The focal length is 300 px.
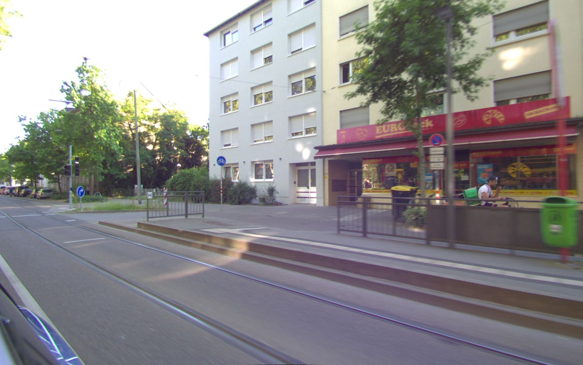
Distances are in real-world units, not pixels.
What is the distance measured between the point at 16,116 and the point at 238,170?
48.5 m

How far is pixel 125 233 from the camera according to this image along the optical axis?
31.8 ft

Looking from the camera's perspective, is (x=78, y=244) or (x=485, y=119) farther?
(x=485, y=119)

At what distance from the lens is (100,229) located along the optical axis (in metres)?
10.7

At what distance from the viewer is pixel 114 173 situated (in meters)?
40.0

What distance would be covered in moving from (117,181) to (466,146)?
4416cm

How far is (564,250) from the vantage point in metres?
4.89

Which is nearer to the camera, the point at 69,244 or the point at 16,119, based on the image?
the point at 69,244

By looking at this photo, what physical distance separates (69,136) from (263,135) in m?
22.2

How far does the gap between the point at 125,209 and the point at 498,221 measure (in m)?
18.2

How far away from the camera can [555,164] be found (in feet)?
47.3

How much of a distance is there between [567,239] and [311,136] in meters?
15.7

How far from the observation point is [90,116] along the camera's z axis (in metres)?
31.9

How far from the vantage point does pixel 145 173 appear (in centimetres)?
5241

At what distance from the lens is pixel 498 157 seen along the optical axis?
43.1 ft

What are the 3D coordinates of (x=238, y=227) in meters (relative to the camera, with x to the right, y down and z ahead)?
(-1.52, 1.41, 9.54)

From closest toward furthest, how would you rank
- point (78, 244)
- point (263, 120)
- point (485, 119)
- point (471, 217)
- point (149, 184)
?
point (471, 217), point (78, 244), point (485, 119), point (263, 120), point (149, 184)

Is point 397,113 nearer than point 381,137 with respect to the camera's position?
Yes

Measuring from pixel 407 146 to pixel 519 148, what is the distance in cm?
434

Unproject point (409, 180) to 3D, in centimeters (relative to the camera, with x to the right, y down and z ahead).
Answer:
(655, -7, 1625)

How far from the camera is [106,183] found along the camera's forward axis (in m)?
42.9

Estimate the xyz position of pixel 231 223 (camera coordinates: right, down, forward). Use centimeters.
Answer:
(-192, 142, 1047)

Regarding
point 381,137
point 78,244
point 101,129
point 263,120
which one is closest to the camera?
point 78,244
